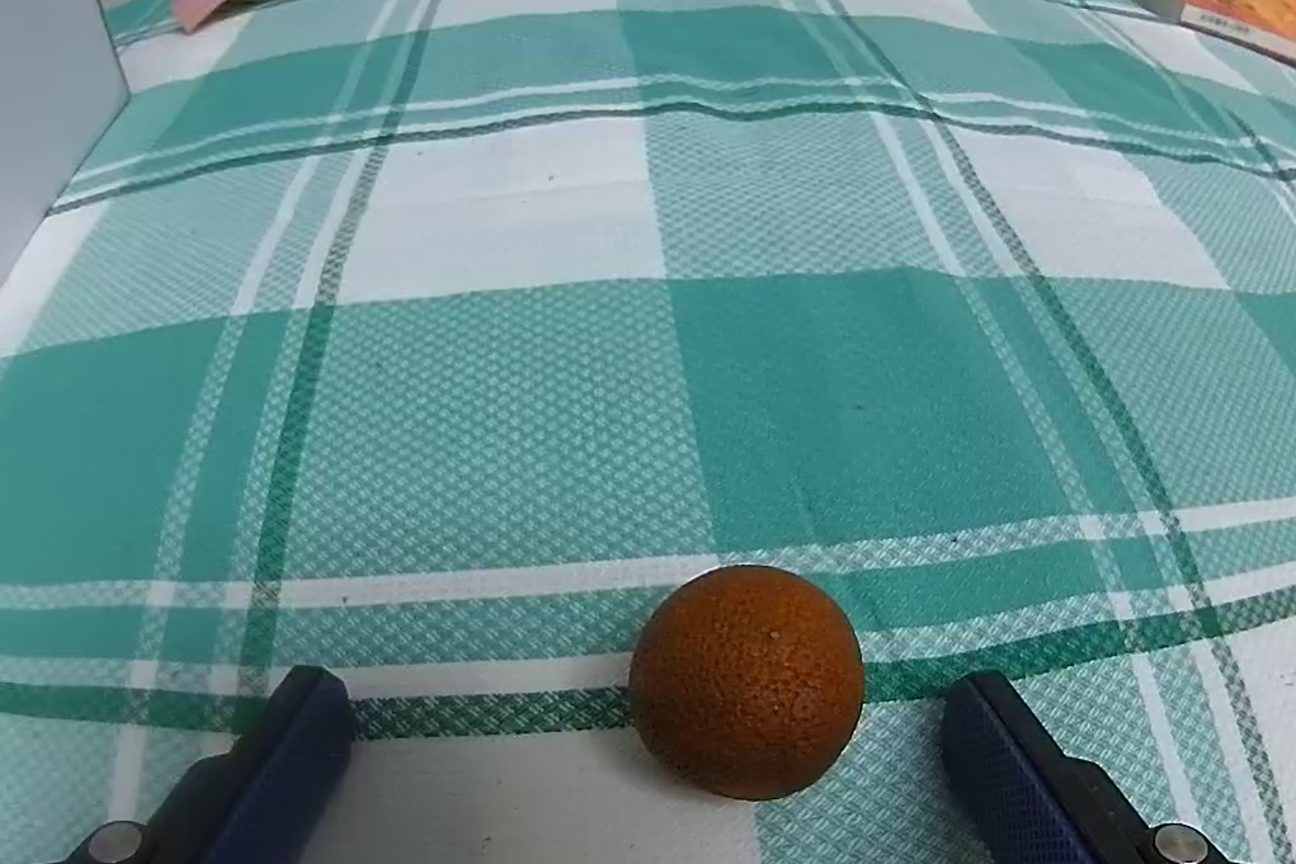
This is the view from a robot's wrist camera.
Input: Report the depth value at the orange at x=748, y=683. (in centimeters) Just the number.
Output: 9.3
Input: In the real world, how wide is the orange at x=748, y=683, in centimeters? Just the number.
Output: 3.2
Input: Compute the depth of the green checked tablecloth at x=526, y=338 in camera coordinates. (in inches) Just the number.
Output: 6.4
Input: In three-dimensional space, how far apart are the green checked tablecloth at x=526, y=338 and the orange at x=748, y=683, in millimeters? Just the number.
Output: 95
